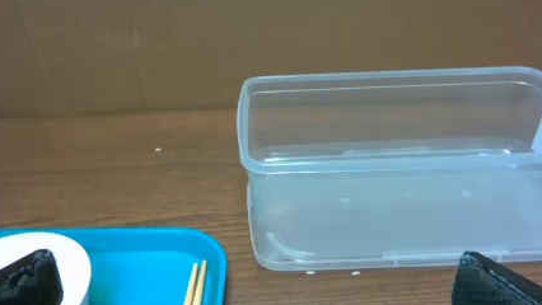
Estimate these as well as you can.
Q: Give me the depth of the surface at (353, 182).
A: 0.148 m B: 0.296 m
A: B
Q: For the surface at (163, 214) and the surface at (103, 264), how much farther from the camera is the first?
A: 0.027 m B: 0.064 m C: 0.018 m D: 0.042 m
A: B
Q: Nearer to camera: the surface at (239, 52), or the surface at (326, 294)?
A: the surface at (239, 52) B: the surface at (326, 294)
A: B
